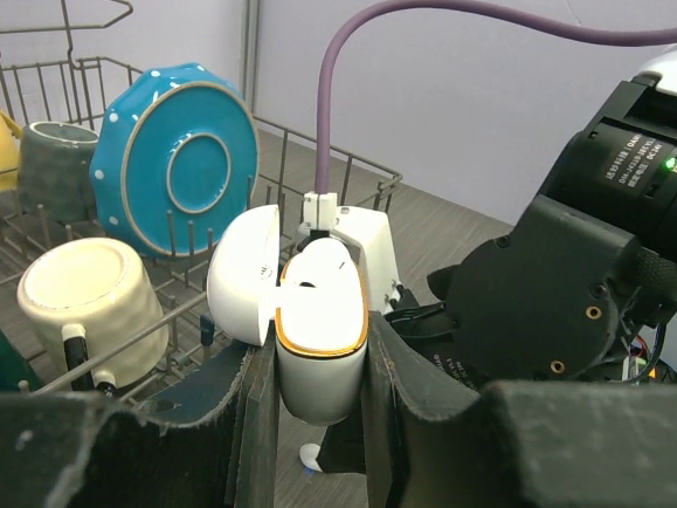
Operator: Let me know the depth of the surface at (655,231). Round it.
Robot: 19 cm
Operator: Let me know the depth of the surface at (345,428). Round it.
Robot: 28 cm
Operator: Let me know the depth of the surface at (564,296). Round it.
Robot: 15 cm
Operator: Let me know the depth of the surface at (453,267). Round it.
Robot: 19 cm
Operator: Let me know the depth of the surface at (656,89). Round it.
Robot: 21 cm
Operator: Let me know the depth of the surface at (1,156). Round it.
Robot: 51 cm
